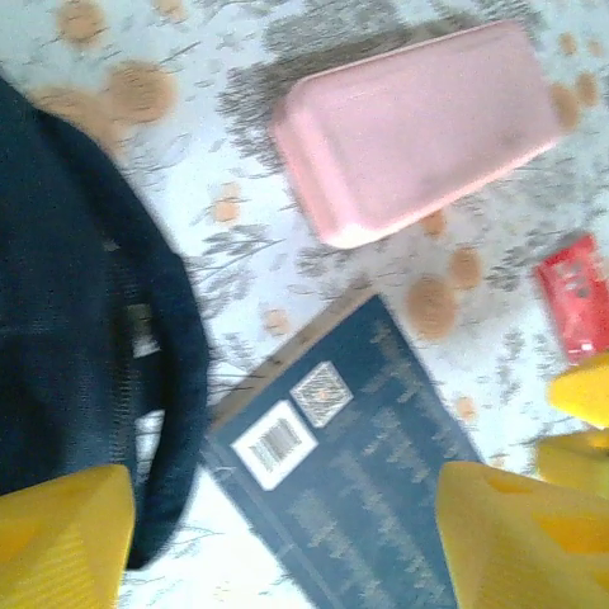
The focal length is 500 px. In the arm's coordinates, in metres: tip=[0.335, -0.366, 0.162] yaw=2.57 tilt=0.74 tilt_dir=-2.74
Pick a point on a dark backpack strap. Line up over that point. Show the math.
Dark backpack strap: at (170, 381)
Spot straight below the gripper: (177, 441)
Offset right in the image ~ -0.001 m
Offset up in the image ~ 0.020 m
Image right, in the arm's axes = (cos(yaw), sin(yaw)) = (cos(2.57), sin(2.57)) = (-0.841, 0.541)
Image up, in the arm's axes = (-sin(yaw), cos(yaw)) = (-0.541, -0.841)
Move = offset right * image right + offset up * image up = -0.001 * (-0.841, 0.541) + 0.020 * (-0.541, -0.841) = (-0.010, -0.017) m
New position = tip + move = (0.335, -0.366) + (-0.010, -0.017) = (0.325, -0.383) m
Distance to move = sqrt((-0.010)**2 + (-0.017)**2) = 0.01972 m
Lined up to begin with (within 0.02 m)? 0.01972 < 0.02, so yes
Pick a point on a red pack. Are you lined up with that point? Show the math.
Red pack: at (582, 298)
Spot straight below the gripper: (177, 441)
Offset right in the image ~ 0.320 m
Offset up in the image ~ 0.072 m
Image right, in the arm's axes = (cos(yaw), sin(yaw)) = (cos(2.57), sin(2.57)) = (-0.841, 0.541)
Image up, in the arm's axes = (-sin(yaw), cos(yaw)) = (-0.541, -0.841)
Move = offset right * image right + offset up * image up = 0.320 * (-0.841, 0.541) + 0.072 * (-0.541, -0.841) = (-0.308, 0.113) m
New position = tip + move = (0.335, -0.366) + (-0.308, 0.113) = (0.027, -0.253) m
Distance to move = sqrt((-0.308)**2 + 0.113**2) = 0.328 m
Lined up (within 0.02 m)? 0.328 >= 0.02, so no
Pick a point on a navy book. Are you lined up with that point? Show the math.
Navy book: at (373, 495)
Spot straight below the gripper: (177, 441)
Offset right in the image ~ 0.122 m
Offset up in the image ~ -0.043 m
Image right, in the arm's axes = (cos(yaw), sin(yaw)) = (cos(2.57), sin(2.57)) = (-0.841, 0.541)
Image up, in the arm's axes = (-sin(yaw), cos(yaw)) = (-0.541, -0.841)
Move = offset right * image right + offset up * image up = 0.122 * (-0.841, 0.541) + (-0.043) * (-0.541, -0.841) = (-0.079, 0.102) m
New position = tip + move = (0.335, -0.366) + (-0.079, 0.102) = (0.256, -0.264) m
Distance to move = sqrt((-0.079)**2 + 0.102**2) = 0.129 m
Lined up (within 0.02 m)? 0.129 >= 0.02, so no
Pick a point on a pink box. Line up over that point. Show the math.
Pink box: at (411, 127)
Spot straight below the gripper: (177, 441)
Offset right in the image ~ 0.136 m
Offset up in the image ~ 0.153 m
Image right, in the arm's axes = (cos(yaw), sin(yaw)) = (cos(2.57), sin(2.57)) = (-0.841, 0.541)
Image up, in the arm's axes = (-sin(yaw), cos(yaw)) = (-0.541, -0.841)
Move = offset right * image right + offset up * image up = 0.136 * (-0.841, 0.541) + 0.153 * (-0.541, -0.841) = (-0.197, -0.055) m
New position = tip + move = (0.335, -0.366) + (-0.197, -0.055) = (0.138, -0.421) m
Distance to move = sqrt((-0.197)**2 + (-0.055)**2) = 0.205 m
Lined up to begin with (within 0.02 m)? 0.205 >= 0.02, so no
